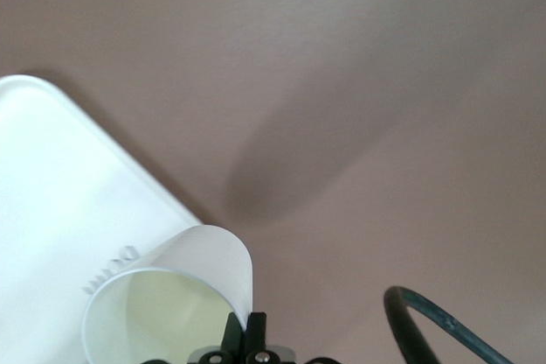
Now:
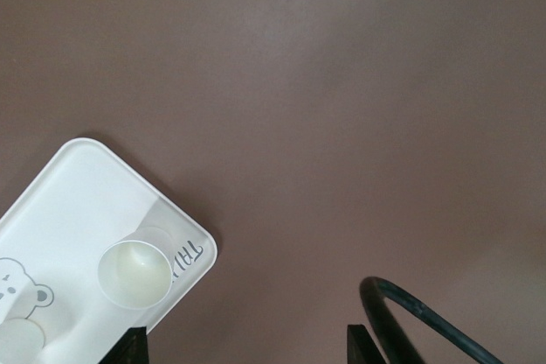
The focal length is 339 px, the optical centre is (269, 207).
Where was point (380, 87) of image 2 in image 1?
[474, 39]
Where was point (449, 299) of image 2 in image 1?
[522, 342]
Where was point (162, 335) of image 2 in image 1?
out of view
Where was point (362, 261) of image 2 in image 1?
[415, 286]
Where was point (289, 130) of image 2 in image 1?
[335, 93]
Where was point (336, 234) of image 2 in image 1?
[385, 247]
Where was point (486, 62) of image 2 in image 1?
out of view
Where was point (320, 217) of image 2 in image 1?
[365, 222]
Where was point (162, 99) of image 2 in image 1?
[149, 29]
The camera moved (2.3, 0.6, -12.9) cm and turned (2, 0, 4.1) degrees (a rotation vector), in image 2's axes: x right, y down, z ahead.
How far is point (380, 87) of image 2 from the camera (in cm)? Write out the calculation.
Same point in image 1: (474, 39)
Lens distortion: small
With the camera's turn undone = (474, 39) rotated by (-2, 0, -4.1) degrees = (459, 40)
Parallax in x = 459 - 380 = 79 px
Pixels from centre = 459 - 269 = 190 px
Depth = (focal length * move right - pixels from centre * move ahead) / parallax = (339 * 2.3 - 190 * (-12.9)) / 79 = (779.7 - (-2451)) / 79 = 3230.7 / 79 = 40.9 cm
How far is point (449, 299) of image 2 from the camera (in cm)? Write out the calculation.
Same point in image 1: (522, 342)
Lens distortion: small
With the camera's turn undone = (522, 342) rotated by (-2, 0, -4.1) degrees = (535, 337)
Parallax in x = 535 - 449 = 86 px
Pixels from centre = 535 - 269 = 266 px
Depth = (focal length * move right - pixels from centre * move ahead) / parallax = (339 * 2.3 - 266 * (-12.9)) / 86 = (779.7 - (-3431.4)) / 86 = 4211.1 / 86 = 49.0 cm
